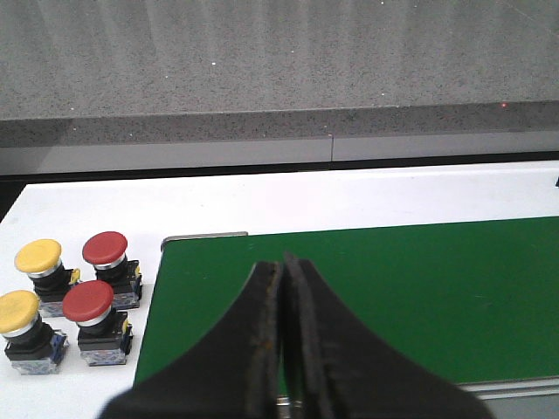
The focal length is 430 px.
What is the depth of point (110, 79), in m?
0.605
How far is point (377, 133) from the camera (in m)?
0.552
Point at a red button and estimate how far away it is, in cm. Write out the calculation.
Location: (106, 246)
Edge pixels: (83, 247), (126, 247)
Span in the image = 126 - 83 = 43 px
Actual span ≈ 3.7 cm
Depth = focal length · actual span / span in the image = 430 · 3.7 / 43 = 37.0 cm
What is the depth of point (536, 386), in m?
0.288
